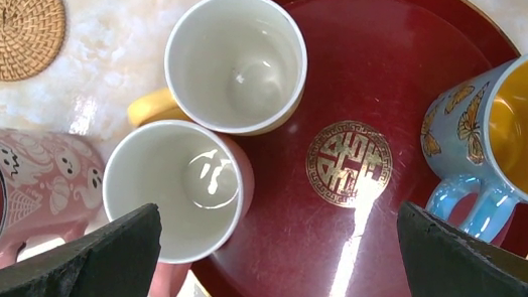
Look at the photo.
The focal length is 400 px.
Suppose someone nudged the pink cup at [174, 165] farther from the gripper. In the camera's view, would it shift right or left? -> Left
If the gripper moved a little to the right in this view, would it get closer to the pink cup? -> No
